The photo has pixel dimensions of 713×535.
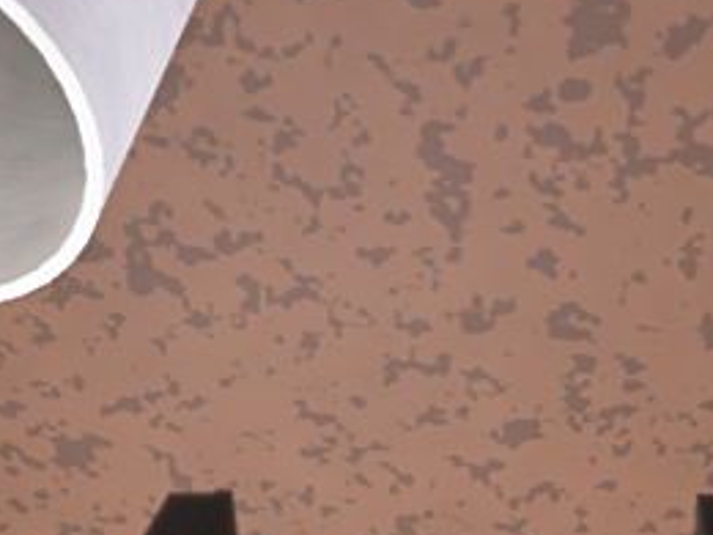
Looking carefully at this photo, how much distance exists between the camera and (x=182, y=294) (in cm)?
39.1

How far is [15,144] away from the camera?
0.299 metres

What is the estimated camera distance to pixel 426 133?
1.104ft

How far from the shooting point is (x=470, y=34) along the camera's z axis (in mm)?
316
